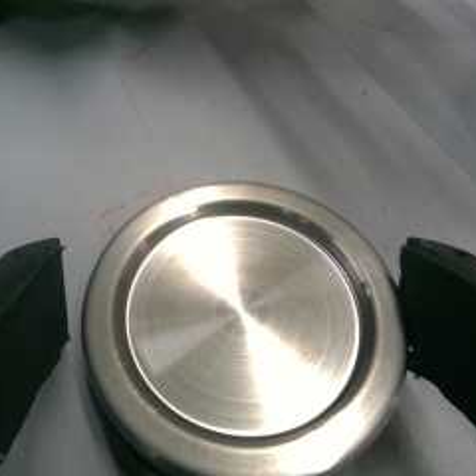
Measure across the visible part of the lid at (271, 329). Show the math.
Real size ≈ 6.0 cm
Edges: (84, 329), (399, 329)
Size in pixels = 399 - 84 = 315 px
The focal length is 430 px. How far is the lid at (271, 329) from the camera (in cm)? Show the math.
Distance from the camera = focal length * real size / size in pixels = 430 * 6.0 / 315 = 8.2 cm
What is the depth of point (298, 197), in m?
0.098
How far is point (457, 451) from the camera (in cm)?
9.7
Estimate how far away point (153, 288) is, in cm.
8.8
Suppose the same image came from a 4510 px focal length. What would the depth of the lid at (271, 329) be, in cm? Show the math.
Distance from the camera = focal length * real size / size in pixels = 4510 * 6.0 / 315 = 85.9 cm
